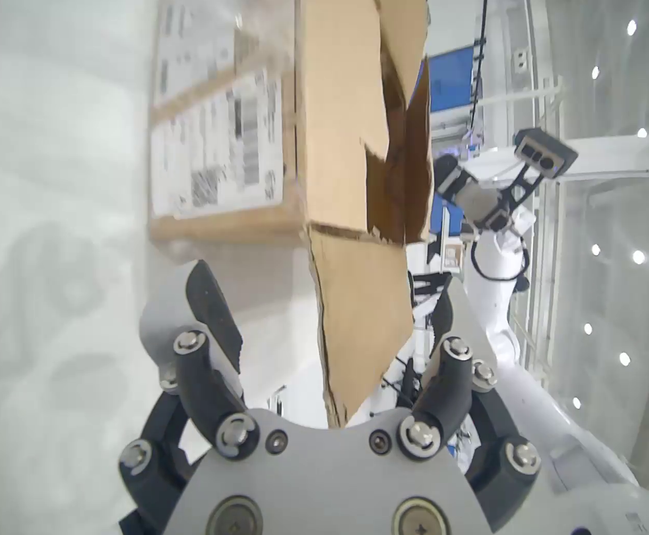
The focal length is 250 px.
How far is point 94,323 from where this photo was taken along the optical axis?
6.96 inches

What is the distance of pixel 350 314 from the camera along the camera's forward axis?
0.185 metres

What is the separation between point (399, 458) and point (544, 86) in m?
8.261

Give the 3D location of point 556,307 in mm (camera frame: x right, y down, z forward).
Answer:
(6663, 1154, 6589)

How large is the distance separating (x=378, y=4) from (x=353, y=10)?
8.4 centimetres

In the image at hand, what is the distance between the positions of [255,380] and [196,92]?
32.4 cm

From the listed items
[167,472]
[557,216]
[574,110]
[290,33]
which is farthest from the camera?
[557,216]

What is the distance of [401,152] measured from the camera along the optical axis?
400mm

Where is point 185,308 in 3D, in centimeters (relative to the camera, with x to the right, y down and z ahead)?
(-4.8, 1.4, 8.5)

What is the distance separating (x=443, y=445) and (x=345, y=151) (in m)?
0.168

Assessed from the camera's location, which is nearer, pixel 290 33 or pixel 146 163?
pixel 290 33

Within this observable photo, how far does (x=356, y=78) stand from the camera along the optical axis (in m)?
0.181

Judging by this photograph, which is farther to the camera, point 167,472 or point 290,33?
point 290,33

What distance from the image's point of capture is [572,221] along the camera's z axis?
6199mm

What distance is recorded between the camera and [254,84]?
0.148 m

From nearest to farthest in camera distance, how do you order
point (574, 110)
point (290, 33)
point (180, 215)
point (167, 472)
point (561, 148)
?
1. point (167, 472)
2. point (290, 33)
3. point (180, 215)
4. point (561, 148)
5. point (574, 110)

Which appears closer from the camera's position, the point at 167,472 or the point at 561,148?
the point at 167,472

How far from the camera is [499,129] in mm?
5874

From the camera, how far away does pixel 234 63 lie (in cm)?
15.6

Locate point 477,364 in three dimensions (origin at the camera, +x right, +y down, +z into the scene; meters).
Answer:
(0.050, 0.032, 0.077)

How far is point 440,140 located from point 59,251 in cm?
636.5

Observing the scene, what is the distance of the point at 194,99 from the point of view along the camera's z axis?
0.571 ft

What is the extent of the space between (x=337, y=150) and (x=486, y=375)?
5.76 inches
